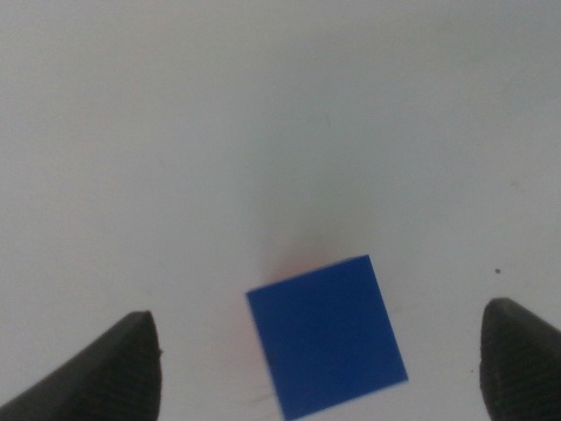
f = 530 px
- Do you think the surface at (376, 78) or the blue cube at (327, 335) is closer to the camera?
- The blue cube at (327, 335).
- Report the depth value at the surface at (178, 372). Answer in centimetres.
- Around 31.5 cm.
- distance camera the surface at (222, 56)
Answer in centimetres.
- Around 34.6 cm.
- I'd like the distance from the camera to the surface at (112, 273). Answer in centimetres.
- Around 32.2 cm.
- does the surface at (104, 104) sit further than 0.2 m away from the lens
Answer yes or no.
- Yes.
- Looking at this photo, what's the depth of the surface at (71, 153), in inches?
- Around 13.0 in.
